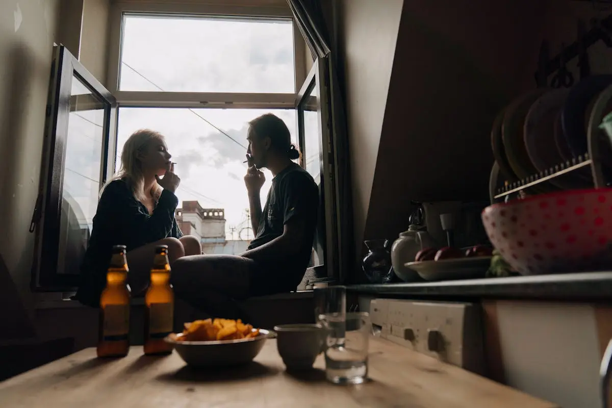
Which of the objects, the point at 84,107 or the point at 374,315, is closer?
the point at 374,315

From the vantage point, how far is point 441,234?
1541 mm

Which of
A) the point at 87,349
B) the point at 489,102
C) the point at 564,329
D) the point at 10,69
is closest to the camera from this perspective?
the point at 564,329

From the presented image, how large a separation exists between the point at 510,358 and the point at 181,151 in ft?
7.81

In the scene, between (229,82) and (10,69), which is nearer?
(10,69)

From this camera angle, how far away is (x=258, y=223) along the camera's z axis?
7.87ft

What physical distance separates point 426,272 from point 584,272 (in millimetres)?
527

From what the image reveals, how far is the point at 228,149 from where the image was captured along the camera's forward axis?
278 cm

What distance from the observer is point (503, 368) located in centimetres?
71

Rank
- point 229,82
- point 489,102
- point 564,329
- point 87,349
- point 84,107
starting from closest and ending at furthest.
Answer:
point 564,329 → point 87,349 → point 489,102 → point 84,107 → point 229,82

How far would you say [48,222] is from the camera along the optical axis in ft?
6.19

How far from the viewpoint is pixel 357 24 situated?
195 centimetres

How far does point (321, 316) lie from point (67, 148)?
1867mm

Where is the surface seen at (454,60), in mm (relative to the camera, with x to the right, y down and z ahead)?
(492, -473, 1456)

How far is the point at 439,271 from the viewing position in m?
1.08

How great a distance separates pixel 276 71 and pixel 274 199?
3.89 feet

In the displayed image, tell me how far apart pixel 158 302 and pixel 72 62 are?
166cm

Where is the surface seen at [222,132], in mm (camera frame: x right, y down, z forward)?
(-533, -452, 2799)

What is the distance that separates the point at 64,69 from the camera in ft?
6.68

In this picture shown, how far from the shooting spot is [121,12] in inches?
110

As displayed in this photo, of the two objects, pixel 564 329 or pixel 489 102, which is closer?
pixel 564 329

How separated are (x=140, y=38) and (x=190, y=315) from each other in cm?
190

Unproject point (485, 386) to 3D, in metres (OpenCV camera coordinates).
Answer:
(0.23, 0.23, 0.56)
